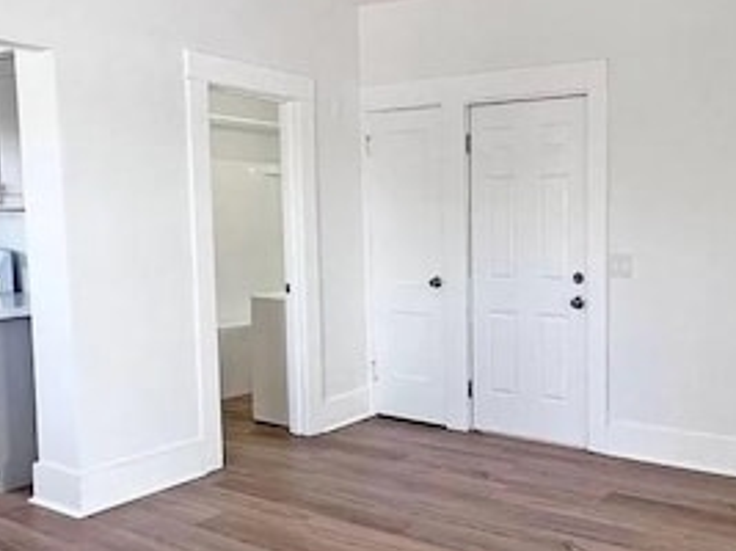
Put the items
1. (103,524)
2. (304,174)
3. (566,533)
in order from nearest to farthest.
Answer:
1. (566,533)
2. (103,524)
3. (304,174)

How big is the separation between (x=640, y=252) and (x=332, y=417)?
7.51ft

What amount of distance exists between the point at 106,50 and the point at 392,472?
2495 millimetres

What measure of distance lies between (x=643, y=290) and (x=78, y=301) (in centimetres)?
275

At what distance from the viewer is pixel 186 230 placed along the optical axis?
4.04 meters

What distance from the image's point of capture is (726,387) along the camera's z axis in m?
3.33

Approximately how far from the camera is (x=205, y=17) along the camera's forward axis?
408 centimetres

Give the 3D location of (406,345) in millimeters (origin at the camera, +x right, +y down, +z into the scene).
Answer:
(321, 476, 4844)

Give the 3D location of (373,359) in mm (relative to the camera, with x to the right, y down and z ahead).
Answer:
(109, 583, 5024)

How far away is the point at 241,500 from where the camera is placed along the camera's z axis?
3717 mm

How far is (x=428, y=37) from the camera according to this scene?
4.49 meters

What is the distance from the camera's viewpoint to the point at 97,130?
3719 millimetres

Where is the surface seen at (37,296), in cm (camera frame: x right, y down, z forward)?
(-144, 10, 382)

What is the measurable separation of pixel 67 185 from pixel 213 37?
1.12 metres

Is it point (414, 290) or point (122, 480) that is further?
point (414, 290)

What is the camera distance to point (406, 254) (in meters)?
4.78

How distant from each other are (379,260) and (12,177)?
81.1 inches

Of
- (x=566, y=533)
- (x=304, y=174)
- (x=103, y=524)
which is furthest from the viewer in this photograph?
(x=304, y=174)

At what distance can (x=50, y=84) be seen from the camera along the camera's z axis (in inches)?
141

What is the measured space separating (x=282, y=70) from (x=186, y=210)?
1051 millimetres

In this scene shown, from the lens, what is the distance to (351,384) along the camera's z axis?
493cm
